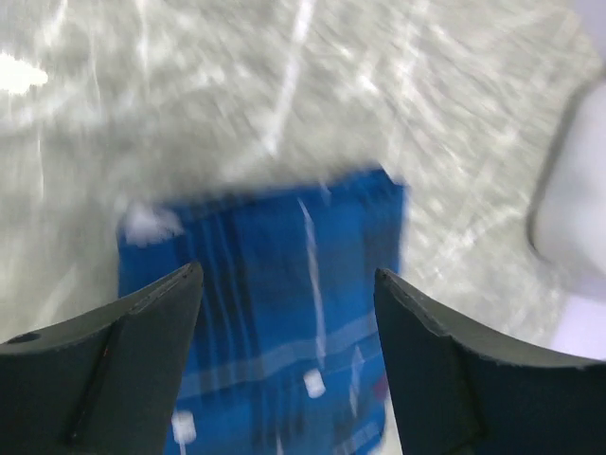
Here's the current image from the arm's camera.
Distance of point (554,148) relative to point (287,345), in centimetres? A rough figure will do. Tell me briefly. Answer: Between point (287,345) and point (554,148), the distance is 42 centimeters.
distance camera point (287,345)
I need it in centimetres. A rough figure will do. Use a full sentence. Answer: As far as I can tell, point (287,345) is 23 centimeters from the camera.
For this image, determine the depth of point (385,219). I need it in centimetres. A rough figure will do. Use a full sentence. Answer: Relative to the camera, point (385,219) sits at a depth of 25 centimeters.
nearer the camera? point (550,72) or point (320,193)
Use a full sentence. Answer: Weighing point (550,72) against point (320,193) for camera distance, the nearer is point (320,193).
Is point (272,252) nearer to the camera than point (554,148), or the other way round? Use a full sentence. Answer: Looking at point (554,148) and point (272,252), the camera sits closer to point (272,252).
depth from camera for point (378,425)
I need it in centimetres. A rough figure will do. Tell me briefly. Answer: The scene depth at point (378,425) is 32 centimeters.
